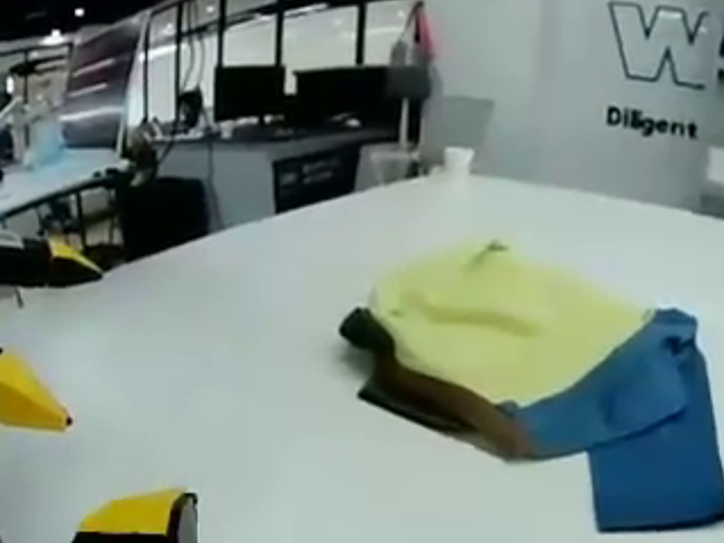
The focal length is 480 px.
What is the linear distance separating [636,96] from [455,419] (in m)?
2.618

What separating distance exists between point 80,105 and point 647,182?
2.623 metres

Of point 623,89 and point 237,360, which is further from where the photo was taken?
point 623,89

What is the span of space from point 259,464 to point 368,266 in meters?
0.349

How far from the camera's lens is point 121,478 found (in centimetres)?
26.4

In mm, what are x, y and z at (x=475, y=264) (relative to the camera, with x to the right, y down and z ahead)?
(105, -6, 435)

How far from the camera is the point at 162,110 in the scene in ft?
18.503

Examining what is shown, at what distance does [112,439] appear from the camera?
0.299 meters

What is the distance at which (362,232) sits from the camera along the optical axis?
28.94 inches

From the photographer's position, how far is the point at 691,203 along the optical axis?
84.73 inches

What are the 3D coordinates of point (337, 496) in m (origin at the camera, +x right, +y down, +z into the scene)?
(-0.019, 0.128, 0.254)

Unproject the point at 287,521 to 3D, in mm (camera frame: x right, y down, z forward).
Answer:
(-47, 135, 237)

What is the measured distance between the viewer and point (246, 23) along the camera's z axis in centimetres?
445.7

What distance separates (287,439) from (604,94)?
8.852 feet

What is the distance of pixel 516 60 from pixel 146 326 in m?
2.506

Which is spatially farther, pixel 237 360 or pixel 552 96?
pixel 552 96

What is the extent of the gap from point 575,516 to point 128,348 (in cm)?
40.3

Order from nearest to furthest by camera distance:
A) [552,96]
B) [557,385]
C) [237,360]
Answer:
[557,385]
[237,360]
[552,96]

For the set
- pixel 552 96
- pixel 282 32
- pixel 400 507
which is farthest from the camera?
pixel 282 32

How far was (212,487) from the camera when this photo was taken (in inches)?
10.27

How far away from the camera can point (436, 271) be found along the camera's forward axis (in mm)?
436

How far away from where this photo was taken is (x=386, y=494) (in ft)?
0.832
